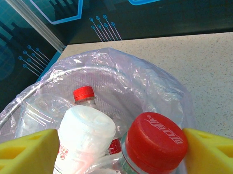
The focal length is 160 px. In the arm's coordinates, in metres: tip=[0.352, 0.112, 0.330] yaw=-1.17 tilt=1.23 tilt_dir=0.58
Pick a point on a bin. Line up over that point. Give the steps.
Bin: at (120, 69)
Spot straight below the gripper: (120, 138)
Offset right in the picture ≈ -0.010 m
Offset up in the picture ≈ 0.082 m
Picture right, in the arm's axes = (cos(yaw), sin(yaw)) = (cos(-1.17), sin(-1.17)) = (0.390, -0.921)
Picture up, in the arm's axes = (-sin(yaw), cos(yaw)) = (0.921, 0.390)
Move = offset right × picture right + offset up × picture up = -0.010 × (0.390, -0.921) + 0.082 × (0.921, 0.390) = (0.072, 0.041) m
New position = tip + move = (0.352, 0.112) + (0.072, 0.041) = (0.424, 0.153) m
Length of the move = √(0.072² + 0.041²) = 0.083 m
Lined up before the move (within 0.02 m)? 0.083 ≥ 0.02, so no
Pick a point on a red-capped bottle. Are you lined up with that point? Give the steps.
Red-capped bottle: at (157, 141)
Spot straight below the gripper: (120, 138)
Offset right in the picture ≈ 0.023 m
Offset up in the picture ≈ -0.008 m
Picture right, in the arm's axes = (cos(yaw), sin(yaw)) = (cos(-1.17), sin(-1.17)) = (0.390, -0.921)
Picture up, in the arm's axes = (-sin(yaw), cos(yaw)) = (0.921, 0.390)
Move = offset right × picture right + offset up × picture up = 0.023 × (0.390, -0.921) + (-0.008) × (0.921, 0.390) = (0.002, -0.024) m
New position = tip + move = (0.352, 0.112) + (0.002, -0.024) = (0.354, 0.088) m
Length of the move = √(0.002² + (-0.024)²) = 0.024 m
Lined up (within 0.02 m)? 0.024 ≥ 0.02, so no
